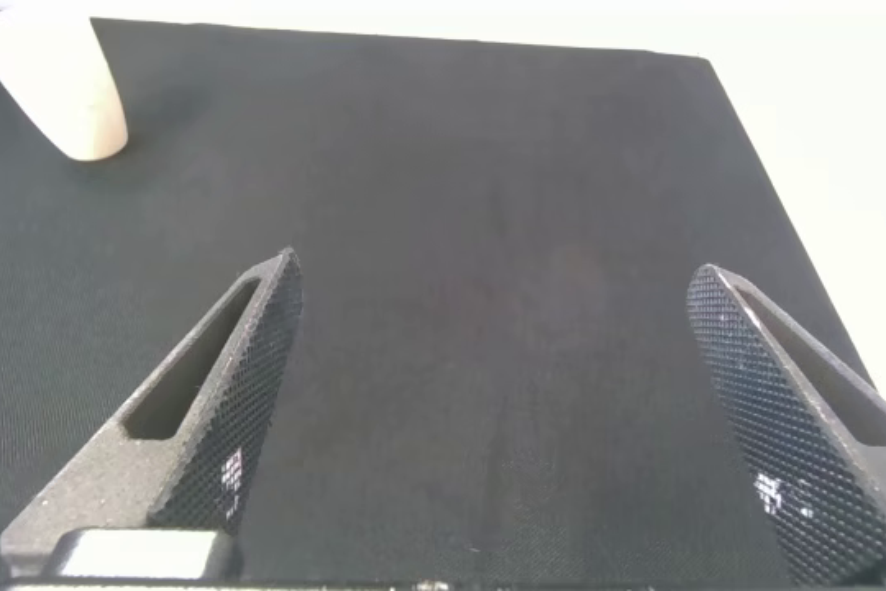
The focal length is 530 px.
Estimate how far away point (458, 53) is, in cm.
60.3
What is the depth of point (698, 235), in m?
0.44
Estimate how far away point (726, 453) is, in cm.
32.8
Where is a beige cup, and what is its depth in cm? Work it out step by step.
Position in the image: (51, 82)
Edge pixels: (21, 107), (101, 47)
Size in the image = √((101 − 21)² + (107 − 47)²) = 100 px
Real size ≈ 8.0 cm
Distance from the camera = focal length × real size ÷ size in the image = 530 × 8.0 ÷ 100 = 42.4 cm
